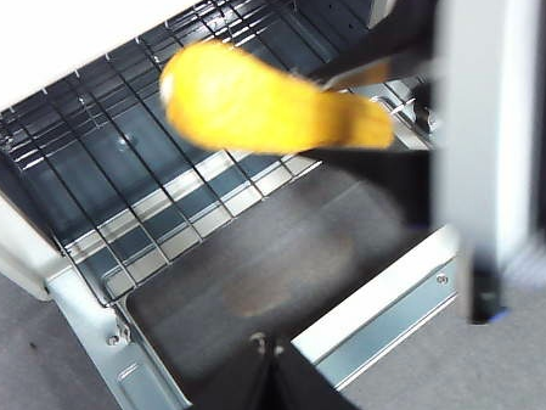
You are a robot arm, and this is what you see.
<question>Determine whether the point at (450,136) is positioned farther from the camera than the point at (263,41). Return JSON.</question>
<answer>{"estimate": false}</answer>
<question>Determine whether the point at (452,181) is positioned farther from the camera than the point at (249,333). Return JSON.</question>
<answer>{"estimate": false}</answer>
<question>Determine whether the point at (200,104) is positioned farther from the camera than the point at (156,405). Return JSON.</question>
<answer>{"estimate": false}</answer>
